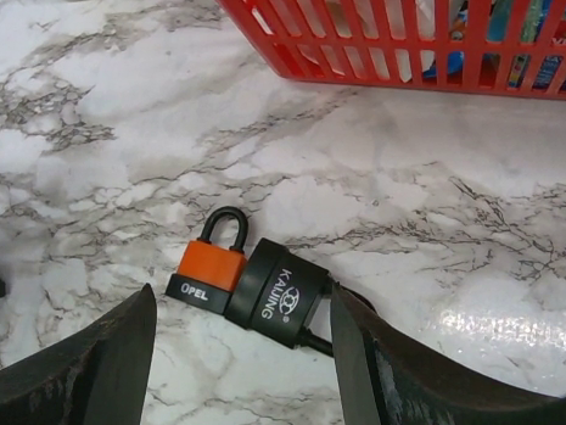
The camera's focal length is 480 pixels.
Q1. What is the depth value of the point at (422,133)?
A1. about 0.318 m

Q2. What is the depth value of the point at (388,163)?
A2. about 0.318 m

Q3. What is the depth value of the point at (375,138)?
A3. about 0.325 m

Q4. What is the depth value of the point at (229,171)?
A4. about 0.347 m

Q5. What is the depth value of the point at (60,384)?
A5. about 0.077 m

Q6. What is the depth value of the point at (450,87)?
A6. about 0.302 m

